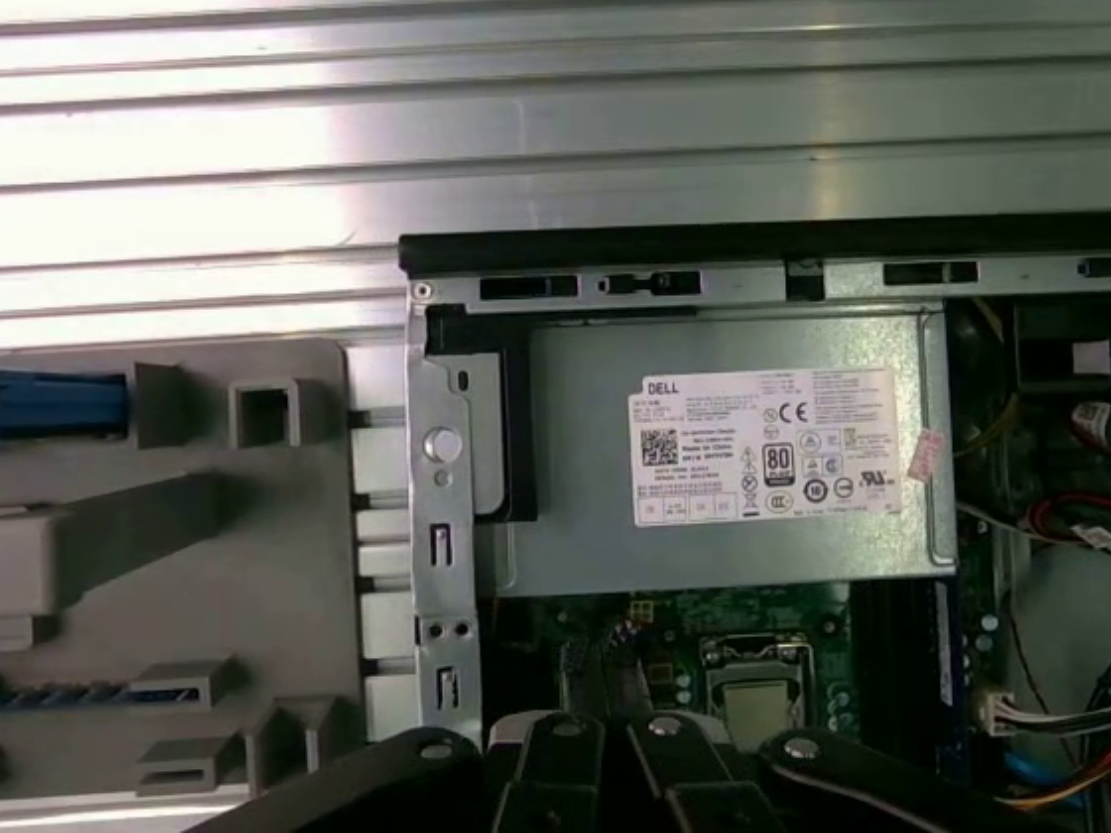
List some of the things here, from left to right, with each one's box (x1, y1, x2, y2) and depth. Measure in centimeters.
gray plastic block: [129, 363, 194, 450], 35.1 cm
gray plastic block: [131, 658, 244, 710], 34.4 cm
gray plastic block: [137, 734, 242, 795], 34.1 cm
gray plastic block: [228, 379, 331, 448], 35.4 cm
gray plastic block: [244, 706, 306, 795], 33.7 cm
gray plastic block: [294, 698, 363, 772], 35.0 cm
green motherboard: [494, 583, 859, 748], 35.6 cm

